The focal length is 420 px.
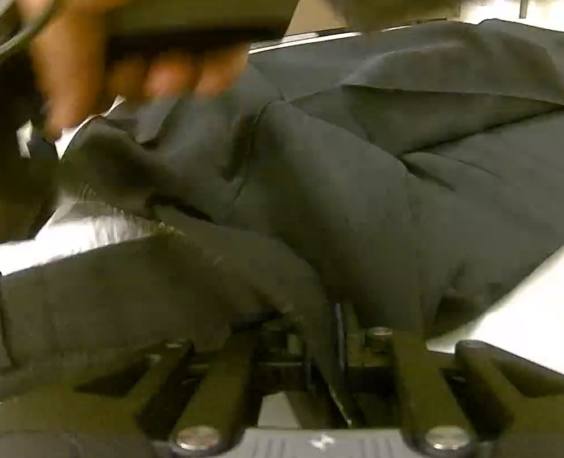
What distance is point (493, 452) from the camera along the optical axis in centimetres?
5.6

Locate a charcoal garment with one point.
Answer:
(377, 149)

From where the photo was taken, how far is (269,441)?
66 millimetres

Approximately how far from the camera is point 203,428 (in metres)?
0.067

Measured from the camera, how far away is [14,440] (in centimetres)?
5.9

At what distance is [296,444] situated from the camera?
0.065m
